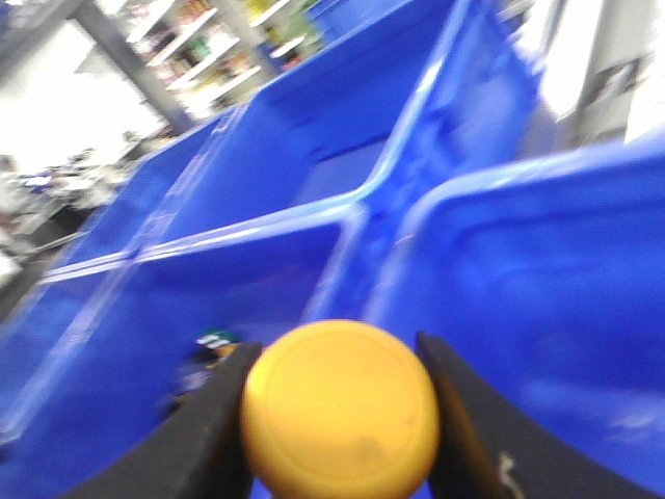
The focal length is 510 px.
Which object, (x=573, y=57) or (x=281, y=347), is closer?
(x=281, y=347)

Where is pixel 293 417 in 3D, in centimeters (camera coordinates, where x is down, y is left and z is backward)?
(3.0, 0.7, -8.5)

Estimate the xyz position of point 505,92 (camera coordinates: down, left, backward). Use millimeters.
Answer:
(-150, -172, -523)

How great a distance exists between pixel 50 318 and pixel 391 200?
2.745 ft

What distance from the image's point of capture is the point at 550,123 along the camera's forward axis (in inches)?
20.23

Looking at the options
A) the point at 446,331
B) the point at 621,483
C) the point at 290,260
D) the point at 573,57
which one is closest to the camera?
the point at 621,483

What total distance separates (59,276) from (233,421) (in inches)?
39.74

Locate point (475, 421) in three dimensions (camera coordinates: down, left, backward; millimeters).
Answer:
(28, -21, -79)

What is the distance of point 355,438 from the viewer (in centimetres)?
8.3

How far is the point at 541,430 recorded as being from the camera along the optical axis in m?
0.08

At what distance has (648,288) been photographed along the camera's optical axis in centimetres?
29.5

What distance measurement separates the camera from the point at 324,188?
76.9 centimetres

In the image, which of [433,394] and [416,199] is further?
[416,199]

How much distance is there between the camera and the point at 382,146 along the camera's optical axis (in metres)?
0.74

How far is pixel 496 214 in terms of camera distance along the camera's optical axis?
0.29 meters

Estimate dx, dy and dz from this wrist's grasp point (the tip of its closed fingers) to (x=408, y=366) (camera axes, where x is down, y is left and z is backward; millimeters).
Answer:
(-8, -13, 23)

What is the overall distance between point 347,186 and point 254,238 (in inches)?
11.71

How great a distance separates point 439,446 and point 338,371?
2.4cm

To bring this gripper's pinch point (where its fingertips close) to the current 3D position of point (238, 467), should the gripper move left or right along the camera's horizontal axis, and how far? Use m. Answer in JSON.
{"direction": "left", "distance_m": 0.018}

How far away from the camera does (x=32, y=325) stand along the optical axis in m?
0.94

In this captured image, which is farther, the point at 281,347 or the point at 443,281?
the point at 443,281

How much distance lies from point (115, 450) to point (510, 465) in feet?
2.23

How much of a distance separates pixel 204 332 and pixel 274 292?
211 mm

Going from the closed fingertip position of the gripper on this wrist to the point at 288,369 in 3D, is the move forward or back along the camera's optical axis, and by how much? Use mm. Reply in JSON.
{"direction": "back", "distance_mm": 27}

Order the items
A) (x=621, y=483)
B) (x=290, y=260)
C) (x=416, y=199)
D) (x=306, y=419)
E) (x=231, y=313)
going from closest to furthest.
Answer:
(x=621, y=483) → (x=306, y=419) → (x=416, y=199) → (x=290, y=260) → (x=231, y=313)

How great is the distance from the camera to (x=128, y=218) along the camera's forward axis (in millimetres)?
1096

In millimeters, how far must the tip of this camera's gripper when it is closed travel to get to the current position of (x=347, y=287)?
219
